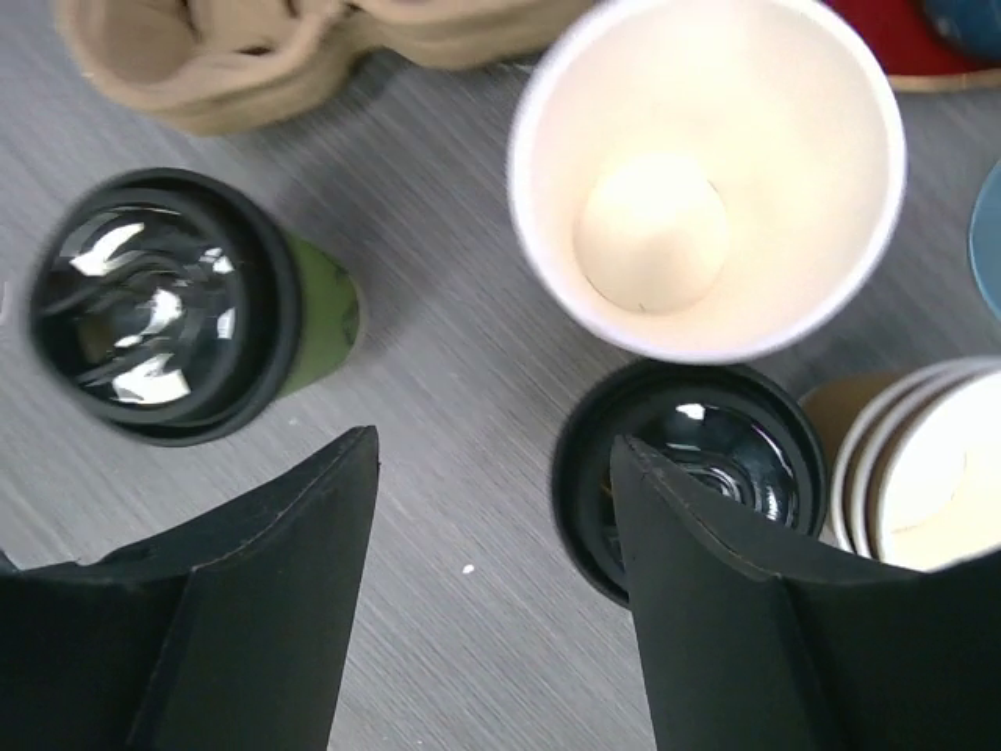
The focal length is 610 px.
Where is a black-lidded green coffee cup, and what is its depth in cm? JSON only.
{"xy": [182, 313], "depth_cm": 18.3}
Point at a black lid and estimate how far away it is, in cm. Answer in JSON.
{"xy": [724, 423], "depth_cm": 18.2}
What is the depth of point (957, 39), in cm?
24.2
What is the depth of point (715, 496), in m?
0.101
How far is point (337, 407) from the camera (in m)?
0.305
